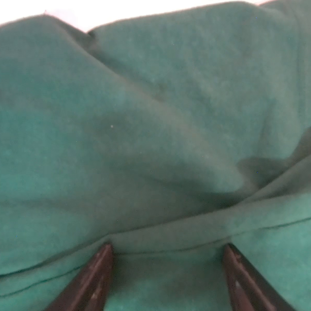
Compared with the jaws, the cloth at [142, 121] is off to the left.
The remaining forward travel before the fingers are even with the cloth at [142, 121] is 0.033 meters.
